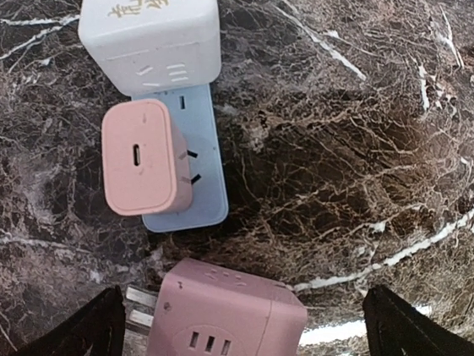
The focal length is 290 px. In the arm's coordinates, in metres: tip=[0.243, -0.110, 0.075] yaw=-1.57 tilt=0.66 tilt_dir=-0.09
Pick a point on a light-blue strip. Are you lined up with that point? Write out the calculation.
Light-blue strip: at (207, 199)
Going straight down, the gripper lands at: (246, 302)
Gap right in the picture ≈ -0.016 m
Gap up in the picture ≈ 0.042 m
Picture right, in the arm's axes = (cos(yaw), sin(yaw)) = (cos(-1.57), sin(-1.57)) = (0.001, -1.000)
Picture up, in the arm's axes = (-sin(yaw), cos(yaw)) = (1.000, 0.001)
Move = gap right × picture right + gap up × picture up = -0.016 × (0.001, -1.000) + 0.042 × (1.000, 0.001) = (0.042, 0.016) m
Goal = tip + move = (0.243, -0.110) + (0.042, 0.016) = (0.285, -0.094) m
Length of the move = √(0.042² + 0.016²) = 0.045 m
Lined up (within 0.02 m)? 0.045 ≥ 0.02, so no
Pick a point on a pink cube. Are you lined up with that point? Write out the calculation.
Pink cube: at (232, 309)
Going straight down, the gripper lands at: (246, 302)
Gap right in the picture ≈ -0.005 m
Gap up in the picture ≈ -0.003 m
Picture right, in the arm's axes = (cos(yaw), sin(yaw)) = (cos(-1.57), sin(-1.57)) = (0.001, -1.000)
Picture up, in the arm's axes = (-sin(yaw), cos(yaw)) = (1.000, 0.001)
Move = gap right × picture right + gap up × picture up = -0.005 × (0.001, -1.000) + (-0.003) × (1.000, 0.001) = (-0.003, 0.005) m
Goal = tip + move = (0.243, -0.110) + (-0.003, 0.005) = (0.240, -0.105) m
Length of the move = √((-0.003)² + 0.005²) = 0.006 m
Lined up (within 0.02 m)? 0.006 < 0.02, so yes
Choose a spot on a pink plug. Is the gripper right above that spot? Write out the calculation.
Pink plug: at (143, 157)
Going straight down, the gripper lands at: (246, 302)
Gap right in the picture ≈ -0.037 m
Gap up in the picture ≈ 0.053 m
Picture right, in the arm's axes = (cos(yaw), sin(yaw)) = (cos(-1.57), sin(-1.57)) = (0.001, -1.000)
Picture up, in the arm's axes = (-sin(yaw), cos(yaw)) = (1.000, 0.001)
Move = gap right × picture right + gap up × picture up = -0.037 × (0.001, -1.000) + 0.053 × (1.000, 0.001) = (0.053, 0.037) m
Goal = tip + move = (0.243, -0.110) + (0.053, 0.037) = (0.296, -0.073) m
Length of the move = √(0.053² + 0.037²) = 0.065 m
Lined up (within 0.02 m)? 0.065 ≥ 0.02, so no
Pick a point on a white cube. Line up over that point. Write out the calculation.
White cube: at (151, 19)
Going straight down, the gripper lands at: (246, 302)
Gap right in the picture ≈ -0.035 m
Gap up in the picture ≈ 0.101 m
Picture right, in the arm's axes = (cos(yaw), sin(yaw)) = (cos(-1.57), sin(-1.57)) = (0.001, -1.000)
Picture up, in the arm's axes = (-sin(yaw), cos(yaw)) = (1.000, 0.001)
Move = gap right × picture right + gap up × picture up = -0.035 × (0.001, -1.000) + 0.101 × (1.000, 0.001) = (0.101, 0.035) m
Goal = tip + move = (0.243, -0.110) + (0.101, 0.035) = (0.344, -0.075) m
Length of the move = √(0.101² + 0.035²) = 0.107 m
Lined up before moving (within 0.02 m)? 0.107 ≥ 0.02, so no
